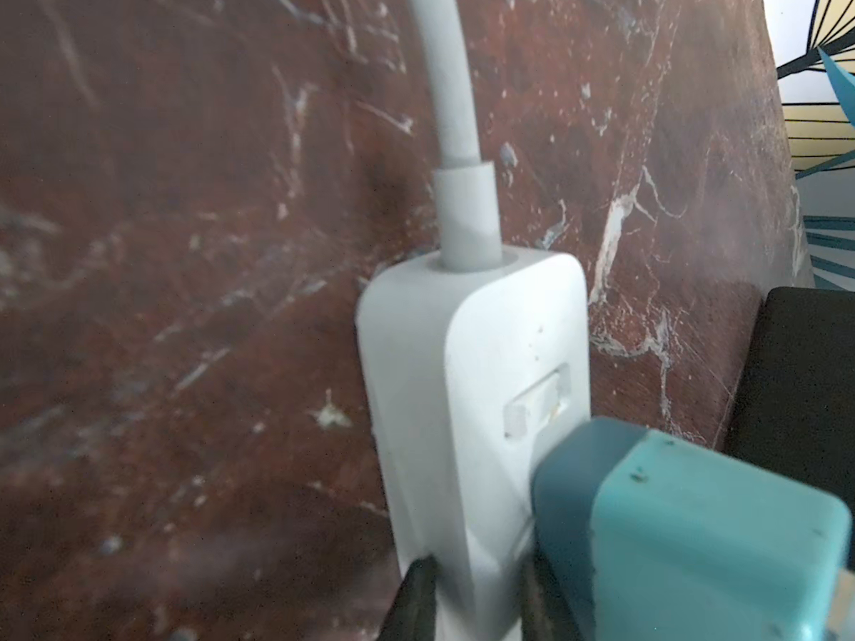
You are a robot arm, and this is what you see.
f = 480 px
| fingertips → the white power strip near (x=474, y=344) | 4.9 centimeters |
